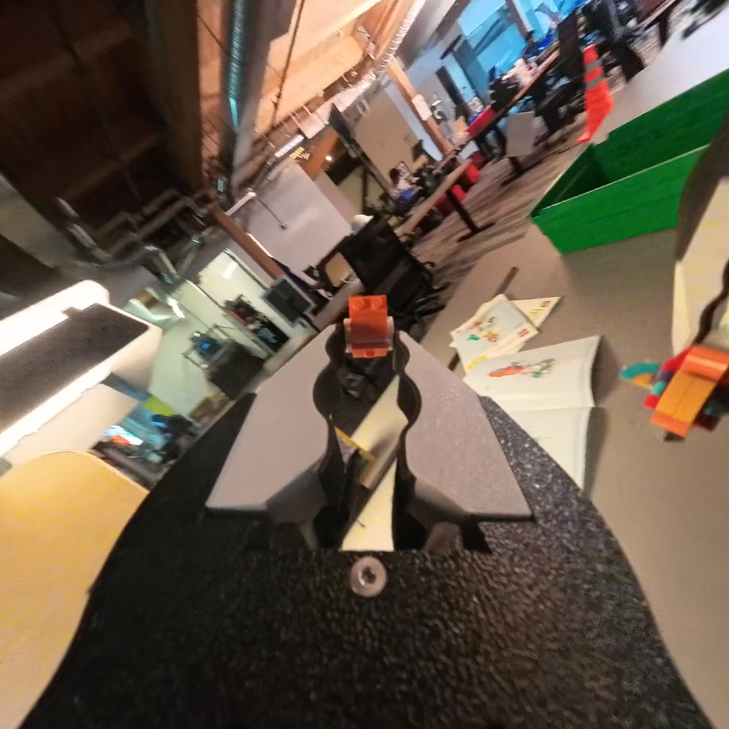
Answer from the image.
Please tell me whether the point at (17, 558) or the point at (681, 607) is farther from the camera. the point at (17, 558)
Please tell me whether the point at (126, 401) or the point at (365, 335) is farther from the camera. the point at (126, 401)
Please tell me whether the point at (576, 576) or the point at (85, 596) is farther from the camera. the point at (85, 596)
